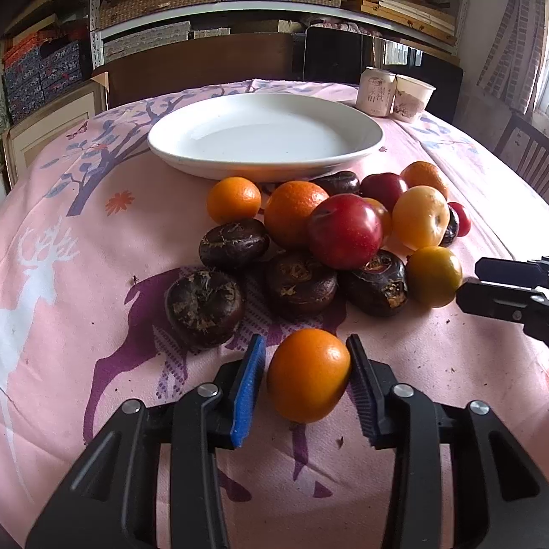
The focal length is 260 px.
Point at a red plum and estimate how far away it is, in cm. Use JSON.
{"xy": [344, 230], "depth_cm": 11.7}
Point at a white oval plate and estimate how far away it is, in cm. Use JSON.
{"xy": [266, 167], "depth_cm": 16.6}
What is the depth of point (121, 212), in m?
0.178
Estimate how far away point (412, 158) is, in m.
0.288
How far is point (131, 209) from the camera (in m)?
0.181
